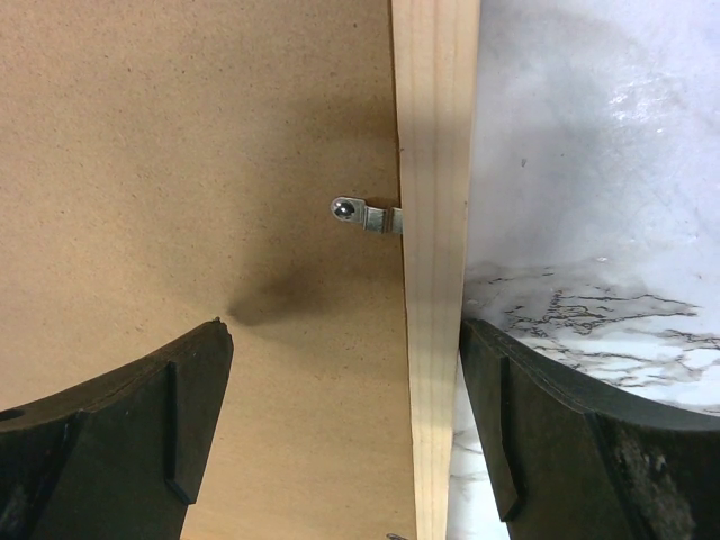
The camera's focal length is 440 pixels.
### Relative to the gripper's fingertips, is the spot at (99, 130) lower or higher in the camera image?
Higher

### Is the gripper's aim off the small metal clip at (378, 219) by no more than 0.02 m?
No

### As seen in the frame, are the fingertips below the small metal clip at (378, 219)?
Yes

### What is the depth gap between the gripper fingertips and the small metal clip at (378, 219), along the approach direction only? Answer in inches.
0.5 in

